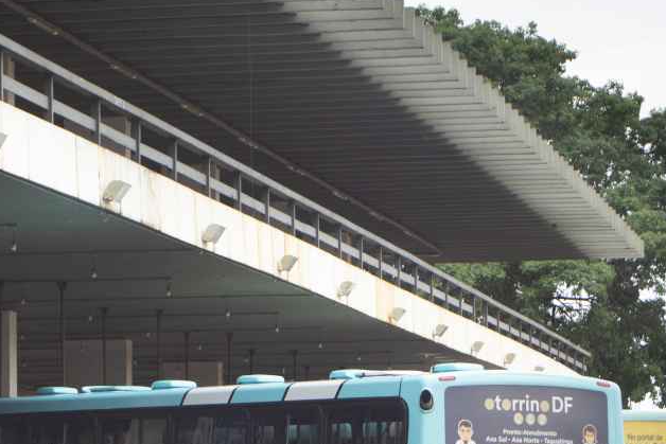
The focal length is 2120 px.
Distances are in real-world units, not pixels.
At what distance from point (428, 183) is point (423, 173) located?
4.28ft

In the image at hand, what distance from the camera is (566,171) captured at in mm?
43711

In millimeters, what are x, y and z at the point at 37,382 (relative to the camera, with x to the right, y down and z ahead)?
(-8903, 4823, 63650)

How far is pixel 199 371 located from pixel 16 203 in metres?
24.3

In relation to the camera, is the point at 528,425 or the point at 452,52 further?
the point at 452,52

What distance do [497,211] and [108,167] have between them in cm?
2452

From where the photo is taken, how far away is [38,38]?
32107mm

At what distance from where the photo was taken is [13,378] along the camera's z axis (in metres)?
32.9

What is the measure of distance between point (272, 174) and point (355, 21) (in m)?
13.0

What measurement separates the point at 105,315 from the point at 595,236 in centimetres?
1687

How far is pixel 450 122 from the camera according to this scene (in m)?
38.3

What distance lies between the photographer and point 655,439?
93.7 feet

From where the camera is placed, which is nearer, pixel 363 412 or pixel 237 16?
pixel 363 412

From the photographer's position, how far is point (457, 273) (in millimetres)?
64110

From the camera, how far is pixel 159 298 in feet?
116

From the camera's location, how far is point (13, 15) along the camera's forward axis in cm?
3056

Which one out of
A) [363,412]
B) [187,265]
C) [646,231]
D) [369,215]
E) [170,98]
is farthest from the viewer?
[646,231]

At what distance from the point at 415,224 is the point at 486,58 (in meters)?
14.6

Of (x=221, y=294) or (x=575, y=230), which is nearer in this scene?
(x=221, y=294)

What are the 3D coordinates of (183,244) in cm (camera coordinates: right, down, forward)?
(-195, 29, 2781)

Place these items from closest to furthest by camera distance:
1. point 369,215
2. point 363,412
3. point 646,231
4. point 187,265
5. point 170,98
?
1. point 363,412
2. point 187,265
3. point 170,98
4. point 369,215
5. point 646,231

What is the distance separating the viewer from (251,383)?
68.8ft

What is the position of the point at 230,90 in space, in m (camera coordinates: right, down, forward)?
(-1.75, -2.24, 36.26)
